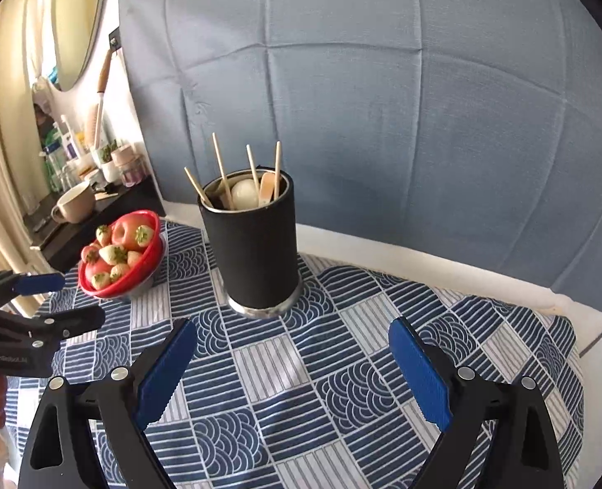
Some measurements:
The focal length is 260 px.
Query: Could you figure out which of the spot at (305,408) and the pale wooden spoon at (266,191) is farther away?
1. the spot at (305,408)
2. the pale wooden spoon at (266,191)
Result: 2. the pale wooden spoon at (266,191)
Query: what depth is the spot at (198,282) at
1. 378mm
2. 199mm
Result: 1. 378mm
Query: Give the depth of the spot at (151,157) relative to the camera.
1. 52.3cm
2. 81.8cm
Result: 1. 52.3cm
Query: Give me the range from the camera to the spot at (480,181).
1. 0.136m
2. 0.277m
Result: 2. 0.277m
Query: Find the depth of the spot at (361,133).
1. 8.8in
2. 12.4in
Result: 2. 12.4in
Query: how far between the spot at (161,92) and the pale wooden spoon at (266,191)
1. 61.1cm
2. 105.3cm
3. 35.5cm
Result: 3. 35.5cm
